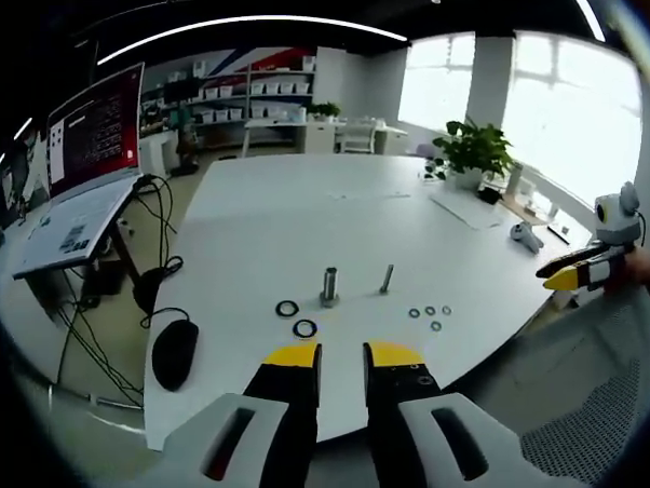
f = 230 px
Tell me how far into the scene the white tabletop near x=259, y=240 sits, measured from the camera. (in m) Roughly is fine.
The white tabletop near x=259, y=240 sits about 0.50 m away.
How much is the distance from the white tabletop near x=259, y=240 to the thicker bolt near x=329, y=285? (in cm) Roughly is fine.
About 23 cm apart.
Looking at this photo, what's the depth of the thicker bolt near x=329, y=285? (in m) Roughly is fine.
Looks like 0.34 m.
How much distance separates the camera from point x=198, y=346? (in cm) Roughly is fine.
Looks like 27 cm.
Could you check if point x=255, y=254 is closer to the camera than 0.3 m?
No.
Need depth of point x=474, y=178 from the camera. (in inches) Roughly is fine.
It's 36 in away.
